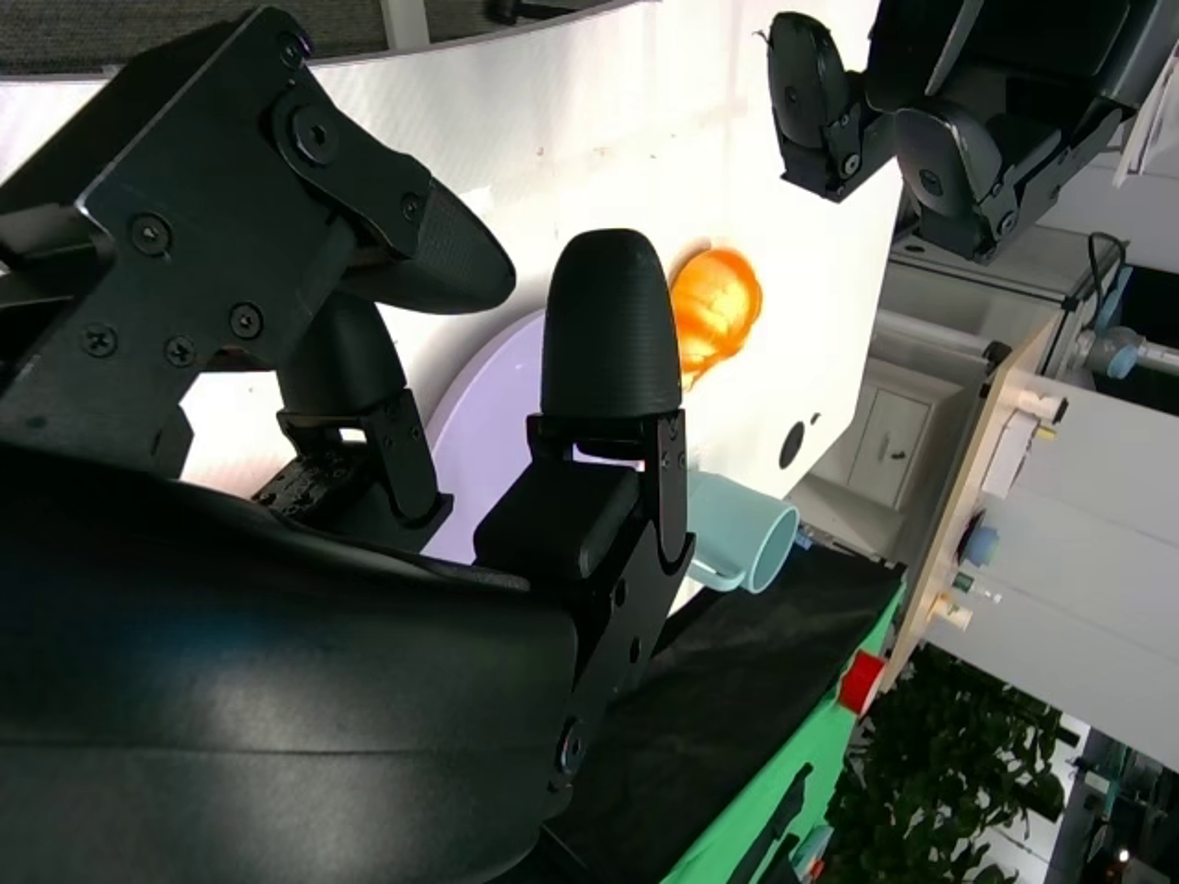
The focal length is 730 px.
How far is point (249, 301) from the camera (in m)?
0.074
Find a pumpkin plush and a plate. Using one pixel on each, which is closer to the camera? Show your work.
Pumpkin plush: at (719, 310), depth: about 47.9 cm
Plate: at (483, 433), depth: about 38.1 cm
Comparison: 38.1 < 47.9
Closer to the camera: plate
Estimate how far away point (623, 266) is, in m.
0.125
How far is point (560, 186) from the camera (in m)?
0.368
